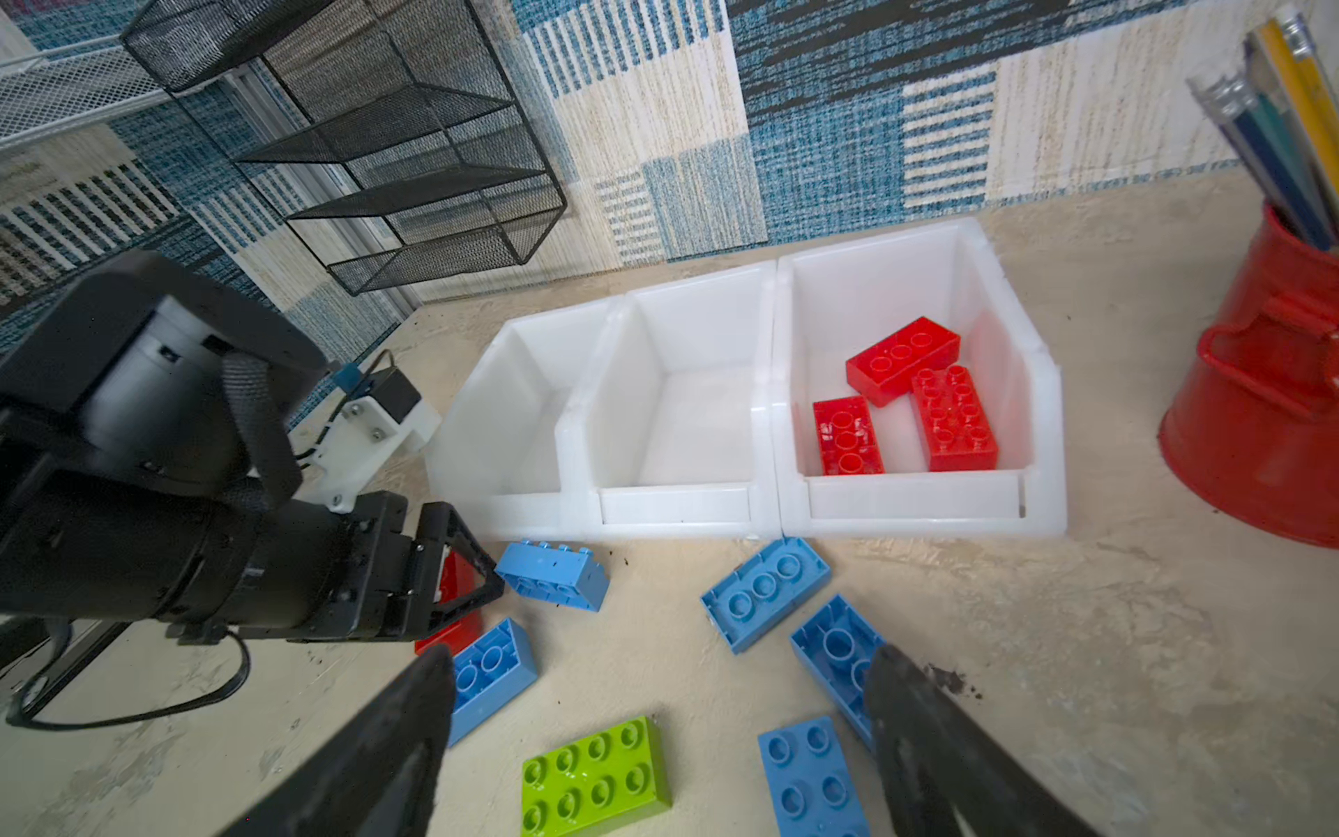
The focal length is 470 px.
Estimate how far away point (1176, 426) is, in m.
0.23
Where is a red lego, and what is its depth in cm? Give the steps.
Pixel: (923, 347)
Opposite edges: (856, 388), (953, 332)
Size in the image = sqrt((953 - 856)^2 + (388 - 332)^2) = 112 px
Real size: about 6.9 cm
Depth = focal length * real size / size in the image = 470 * 6.9 / 112 = 29.0 cm
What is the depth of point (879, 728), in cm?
9.1
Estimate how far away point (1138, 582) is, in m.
0.20
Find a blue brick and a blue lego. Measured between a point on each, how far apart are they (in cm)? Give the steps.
Blue brick: at (816, 803), depth: about 17.7 cm
Blue lego: at (774, 582), depth: about 24.7 cm
Difference across the image: about 5.5 cm
Depth difference = 24.7 - 17.7 = 7.0 cm
Total distance = sqrt(difference across the image^2 + depth difference^2) = sqrt(5.5^2 + 7.0^2) = 8.9 cm
